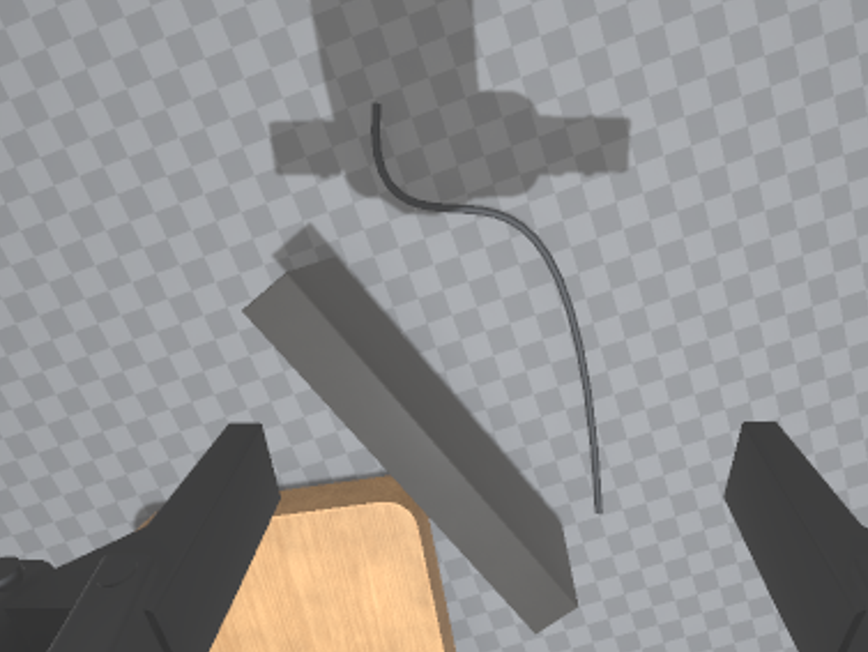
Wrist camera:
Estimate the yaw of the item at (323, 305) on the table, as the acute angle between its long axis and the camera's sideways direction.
approx. 50°
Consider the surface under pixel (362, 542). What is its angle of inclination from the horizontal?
approx. 0°
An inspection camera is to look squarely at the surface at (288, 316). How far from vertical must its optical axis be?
approx. 0°
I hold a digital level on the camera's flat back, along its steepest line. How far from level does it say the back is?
approx. 13°
